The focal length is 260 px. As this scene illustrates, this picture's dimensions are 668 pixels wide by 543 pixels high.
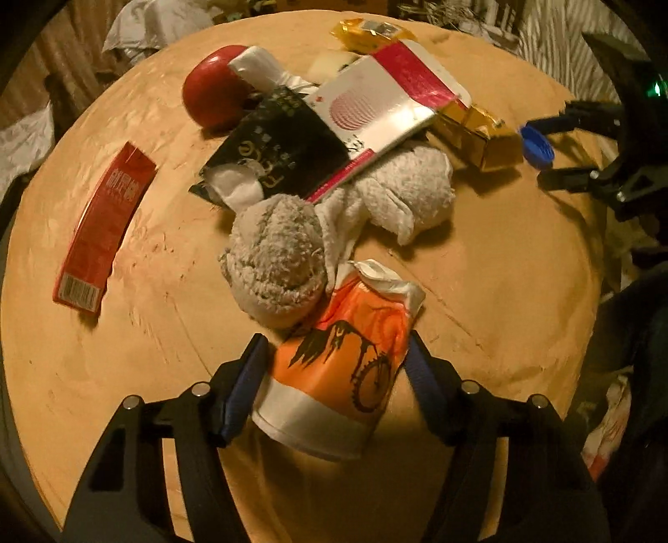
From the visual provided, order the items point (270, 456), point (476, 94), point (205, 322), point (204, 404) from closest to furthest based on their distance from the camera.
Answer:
point (204, 404) < point (270, 456) < point (205, 322) < point (476, 94)

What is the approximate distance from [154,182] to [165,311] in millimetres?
107

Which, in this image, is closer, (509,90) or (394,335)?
(394,335)

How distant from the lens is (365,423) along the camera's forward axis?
0.08 metres

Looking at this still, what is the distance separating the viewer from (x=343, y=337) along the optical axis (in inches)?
3.32

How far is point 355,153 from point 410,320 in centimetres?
7.1

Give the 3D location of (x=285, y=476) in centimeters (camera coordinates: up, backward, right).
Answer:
(-8.3, -8.0, -2.1)

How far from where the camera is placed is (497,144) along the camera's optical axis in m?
0.10

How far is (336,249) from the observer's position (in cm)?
10.0

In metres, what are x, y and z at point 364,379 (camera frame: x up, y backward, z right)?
(-0.036, -0.083, 0.009)

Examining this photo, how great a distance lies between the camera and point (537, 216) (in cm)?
11.9

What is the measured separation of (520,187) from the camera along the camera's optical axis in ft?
0.42

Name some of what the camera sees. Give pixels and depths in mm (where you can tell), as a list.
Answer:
- red carton [104, 226]
- grey rolled cloth [275, 259]
- orange paper cup [337, 376]: 80 mm

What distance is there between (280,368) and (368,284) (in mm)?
45

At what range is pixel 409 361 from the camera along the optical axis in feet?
0.31

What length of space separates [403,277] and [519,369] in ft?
0.24

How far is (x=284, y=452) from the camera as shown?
8.4 cm

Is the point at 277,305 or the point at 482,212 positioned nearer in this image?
the point at 277,305
